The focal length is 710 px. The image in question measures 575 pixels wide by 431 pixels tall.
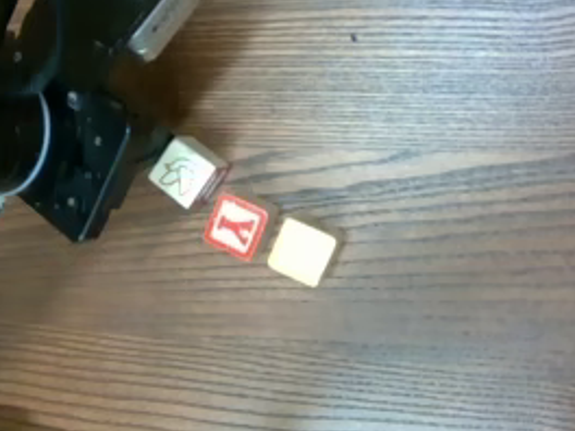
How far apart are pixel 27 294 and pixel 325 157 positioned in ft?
0.734

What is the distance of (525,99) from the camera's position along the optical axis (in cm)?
38.9

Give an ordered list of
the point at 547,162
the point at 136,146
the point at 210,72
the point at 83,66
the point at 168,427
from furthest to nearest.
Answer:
the point at 168,427 → the point at 210,72 → the point at 547,162 → the point at 136,146 → the point at 83,66

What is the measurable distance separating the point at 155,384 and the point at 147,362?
15 mm

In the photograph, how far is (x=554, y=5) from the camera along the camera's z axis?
1.250 ft

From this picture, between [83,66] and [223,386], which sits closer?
[83,66]

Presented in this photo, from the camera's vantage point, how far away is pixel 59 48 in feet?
0.921

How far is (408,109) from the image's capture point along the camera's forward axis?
401 mm

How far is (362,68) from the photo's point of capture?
404 millimetres

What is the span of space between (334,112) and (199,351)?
168mm

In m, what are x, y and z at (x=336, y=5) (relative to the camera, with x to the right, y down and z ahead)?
(0.025, -0.116, 0.403)

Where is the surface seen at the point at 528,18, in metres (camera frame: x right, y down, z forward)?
(0.119, -0.100, 0.384)

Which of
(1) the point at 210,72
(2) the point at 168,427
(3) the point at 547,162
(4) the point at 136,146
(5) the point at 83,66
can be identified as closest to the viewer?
(5) the point at 83,66

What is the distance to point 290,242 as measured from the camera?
1.283 feet

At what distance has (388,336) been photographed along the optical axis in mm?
416

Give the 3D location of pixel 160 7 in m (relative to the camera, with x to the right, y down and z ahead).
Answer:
(-0.056, -0.091, 0.307)

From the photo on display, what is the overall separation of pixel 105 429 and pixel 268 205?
0.192 meters

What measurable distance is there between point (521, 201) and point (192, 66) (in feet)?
0.649

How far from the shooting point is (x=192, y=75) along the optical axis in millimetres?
424

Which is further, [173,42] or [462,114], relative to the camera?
[173,42]

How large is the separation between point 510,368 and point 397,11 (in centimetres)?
20.2

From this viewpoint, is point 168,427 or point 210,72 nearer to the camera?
point 210,72

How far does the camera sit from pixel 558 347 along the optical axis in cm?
39.8
